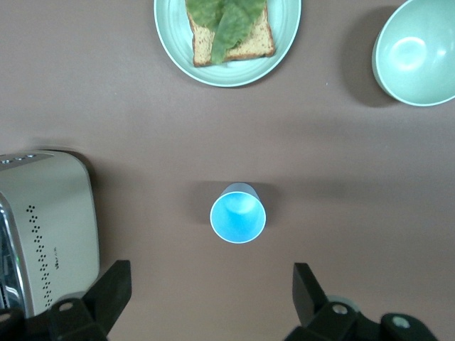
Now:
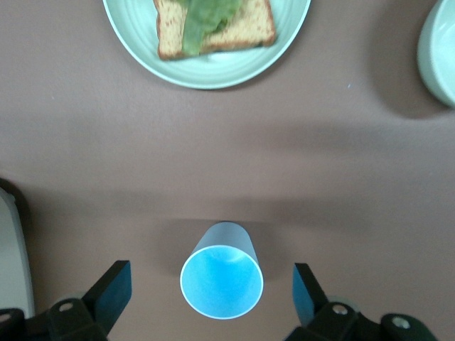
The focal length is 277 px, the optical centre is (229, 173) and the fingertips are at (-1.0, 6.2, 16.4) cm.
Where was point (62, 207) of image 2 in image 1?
[120, 171]
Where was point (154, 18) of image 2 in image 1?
[190, 38]
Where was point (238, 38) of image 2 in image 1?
[248, 52]
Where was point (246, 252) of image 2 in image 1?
[254, 197]
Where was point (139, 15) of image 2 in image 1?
[179, 35]
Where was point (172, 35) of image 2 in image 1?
[203, 49]
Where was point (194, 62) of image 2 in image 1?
[217, 68]
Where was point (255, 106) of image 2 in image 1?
[260, 99]
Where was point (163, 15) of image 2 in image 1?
[197, 36]
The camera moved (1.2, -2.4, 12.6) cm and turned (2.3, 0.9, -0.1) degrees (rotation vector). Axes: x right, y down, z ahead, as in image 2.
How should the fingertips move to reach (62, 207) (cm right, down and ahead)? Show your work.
Same point in image 1: (120, 171)
Lens distortion: small
Corrected for the turn = (120, 171) rotated by (-2.3, -0.9, 0.1) degrees = (115, 182)
Parallax in x = 115 − 62 = 53 px
Pixels from centre = 115 − 229 = -114 px
Depth = (focal length × move right − pixels from centre × move ahead) / parallax = (277 × 1.2 − (-114) × 12.6) / 53 = (332.4 − (-1436.4)) / 53 = 1768.8 / 53 = 33.4 cm
Right of the camera ≈ -20.5 cm
Down from the camera ≈ 4.1 cm
Offset = (right, down, depth) − fingertips = (-20.5, 4.1, 33.4) − (-1.0, 6.2, 16.4) = (-19.5, -2.1, 17.0) cm
Between the fingers? no
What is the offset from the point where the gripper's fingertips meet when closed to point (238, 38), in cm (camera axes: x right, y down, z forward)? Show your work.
Same point in image 1: (248, 52)
Lens distortion: small
Corrected for the turn = (248, 52) rotated by (-2.3, -0.9, 0.1) degrees = (244, 65)
Parallax in y = 65 − 38 = 27 px
Pixels from centre = 65 − 173 = -108 px
Depth = (focal length × move down − pixels from centre × move ahead) / parallax = (277 × (-2.4) − (-108) × 12.6) / 27 = (-664.8 − (-1360.8)) / 27 = 696 / 27 = 25.8 cm
Right of the camera = (x − centre x) × depth / focal length = (238 − 229) × 25.8 / 277 = 0.8 cm
Down from the camera = (y − centre y) × depth / focal length = (38 − 173) × 25.8 / 277 = -12.6 cm
Offset = (right, down, depth) − fingertips = (0.8, -12.6, 25.8) − (-1.0, 6.2, 16.4) = (1.8, -18.8, 9.4) cm
Between the fingers? no
